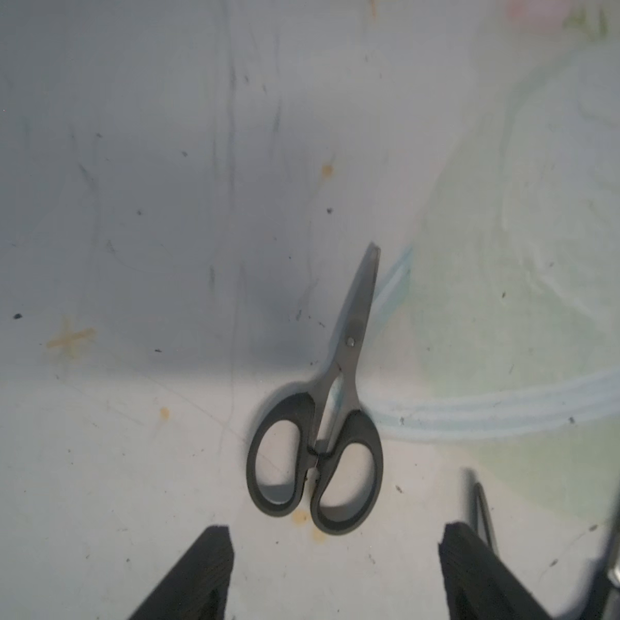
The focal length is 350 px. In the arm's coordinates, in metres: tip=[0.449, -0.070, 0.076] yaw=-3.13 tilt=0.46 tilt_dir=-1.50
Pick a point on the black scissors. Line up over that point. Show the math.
Black scissors: at (303, 407)
Going straight down, the gripper lands at: (340, 449)
Gap right in the picture ~ -0.016 m
Gap up in the picture ~ 0.017 m
Picture right, in the arm's axes = (cos(yaw), sin(yaw)) = (cos(-3.13), sin(-3.13)) = (-1.000, -0.012)
Picture up, in the arm's axes = (-sin(yaw), cos(yaw)) = (0.012, -1.000)
Move = gap right * picture right + gap up * picture up = -0.016 * (-1.000, -0.012) + 0.017 * (0.012, -1.000) = (0.016, -0.017) m
New position = tip + move = (0.449, -0.070) + (0.016, -0.017) = (0.465, -0.087) m
Length of the move = sqrt(0.016**2 + (-0.017)**2) = 0.023 m
Lined up already (within 0.02 m)? 0.023 >= 0.02, so no
